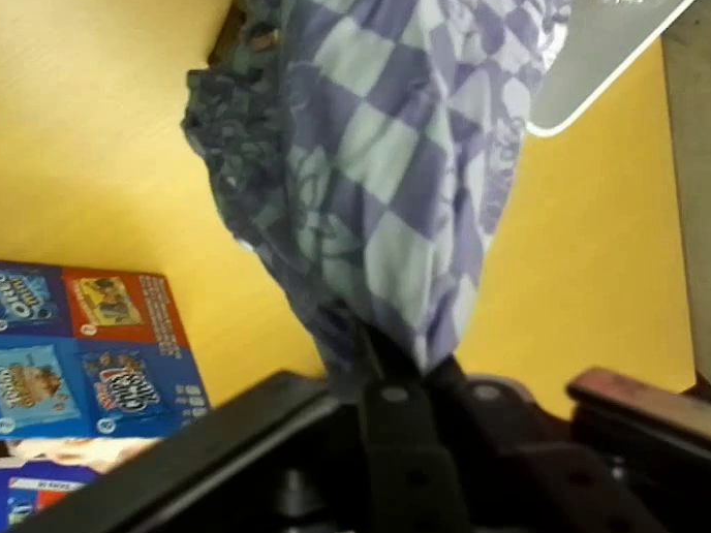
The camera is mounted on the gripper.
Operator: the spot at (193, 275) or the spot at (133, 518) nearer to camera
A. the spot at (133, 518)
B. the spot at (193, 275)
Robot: A.
